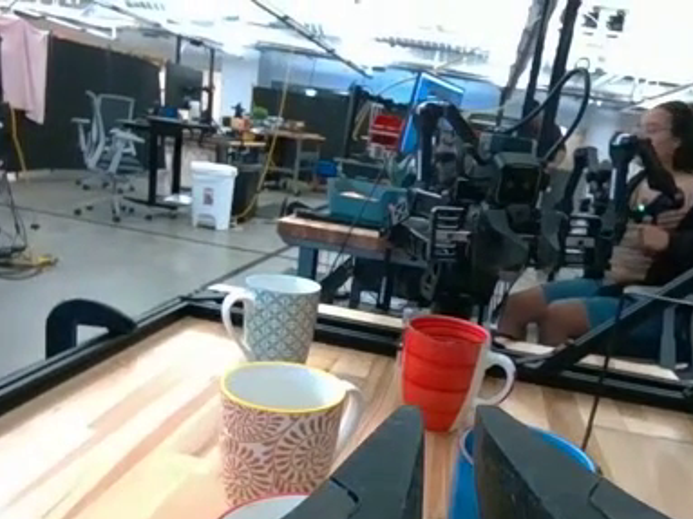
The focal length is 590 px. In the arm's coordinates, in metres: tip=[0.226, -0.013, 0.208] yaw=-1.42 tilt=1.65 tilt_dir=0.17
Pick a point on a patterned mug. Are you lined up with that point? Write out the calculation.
Patterned mug: pixel (283, 431)
Spot straight below the gripper: below the picture
Error right in the picture ≈ -0.070 m
Error up in the picture ≈ 0.243 m
Picture right, in the arm's axes = (cos(yaw), sin(yaw)) = (cos(-1.42), sin(-1.42)) = (0.150, -0.989)
Picture up, in the arm's axes = (-sin(yaw), cos(yaw)) = (0.989, 0.150)
Move = error right × picture right + error up × picture up = -0.070 × (0.150, -0.989) + 0.243 × (0.989, 0.150) = (0.230, 0.106) m
Goal = tip + move = (0.226, -0.013) + (0.230, 0.106) = (0.456, 0.093) m
Distance to move = √(0.230² + 0.106²) = 0.253 m
Lined up (within 0.02 m)? 0.253 ≥ 0.02, so no
